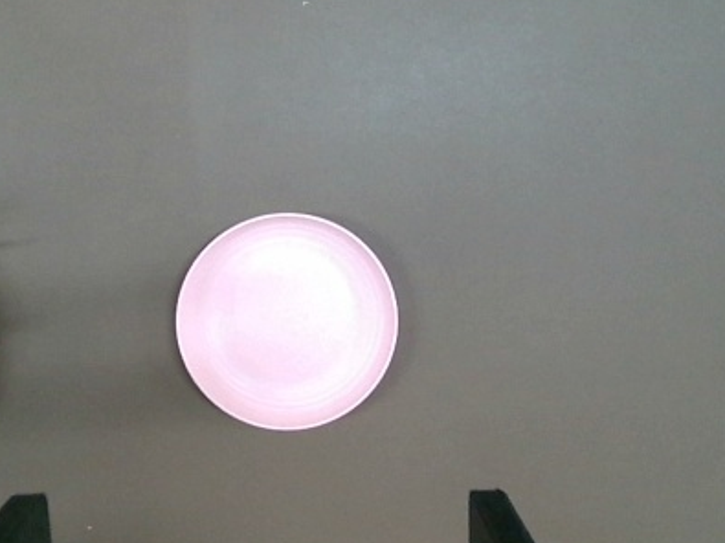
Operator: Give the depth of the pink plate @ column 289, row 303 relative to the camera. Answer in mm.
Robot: around 647 mm
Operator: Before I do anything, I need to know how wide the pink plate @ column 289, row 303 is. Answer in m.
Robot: around 0.197 m
